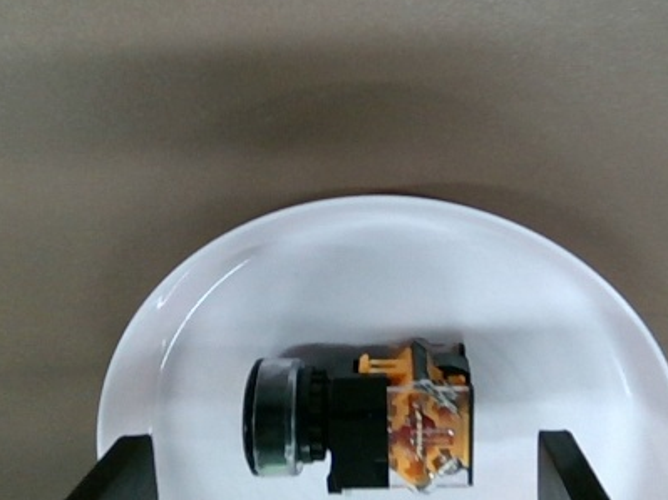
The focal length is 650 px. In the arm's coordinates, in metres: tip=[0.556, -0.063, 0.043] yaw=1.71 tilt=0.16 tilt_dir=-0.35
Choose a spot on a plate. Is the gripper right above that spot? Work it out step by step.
Plate: pixel (354, 265)
Spot straight below the gripper: (356, 394)
Gap right in the image ≈ -0.002 m
Gap up in the image ≈ 0.033 m
Image right, in the arm's axes = (cos(yaw), sin(yaw)) = (cos(1.71), sin(1.71)) = (-0.139, 0.990)
Image up, in the arm's axes = (-sin(yaw), cos(yaw)) = (-0.990, -0.139)
Move = gap right × image right + gap up × image up = -0.002 × (-0.139, 0.990) + 0.033 × (-0.990, -0.139) = (-0.032, -0.007) m
Target = tip + move = (0.556, -0.063) + (-0.032, -0.007) = (0.524, -0.070) m
Length of the move = √((-0.032)² + (-0.007)²) = 0.033 m
Lined up (within 0.02 m)? 0.033 ≥ 0.02, so no
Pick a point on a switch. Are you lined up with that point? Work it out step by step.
Switch: pixel (360, 415)
Spot straight below the gripper: (356, 394)
Gap right in the image ≈ 0.001 m
Gap up in the image ≈ -0.004 m
Image right, in the arm's axes = (cos(yaw), sin(yaw)) = (cos(1.71), sin(1.71)) = (-0.139, 0.990)
Image up, in the arm's axes = (-sin(yaw), cos(yaw)) = (-0.990, -0.139)
Move = gap right × image right + gap up × image up = 0.001 × (-0.139, 0.990) + (-0.004) × (-0.990, -0.139) = (0.004, 0.002) m
Target = tip + move = (0.556, -0.063) + (0.004, 0.002) = (0.560, -0.061) m
Length of the move = √(0.004² + 0.002²) = 0.004 m
Lined up (within 0.02 m)? 0.004 < 0.02, so yes
